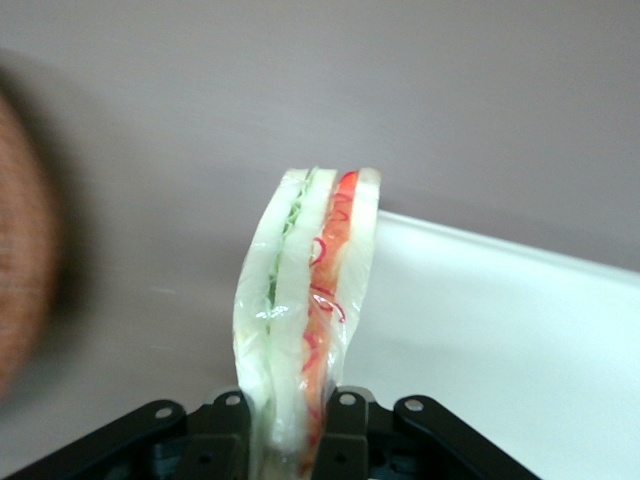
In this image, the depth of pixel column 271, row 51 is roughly 259 millimeters.
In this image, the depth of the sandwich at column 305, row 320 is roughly 125 millimeters.
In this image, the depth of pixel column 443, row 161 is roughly 263 millimeters.
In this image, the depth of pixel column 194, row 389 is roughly 286 millimeters.
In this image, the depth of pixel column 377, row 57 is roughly 258 millimeters.
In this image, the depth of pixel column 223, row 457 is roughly 87 millimeters.
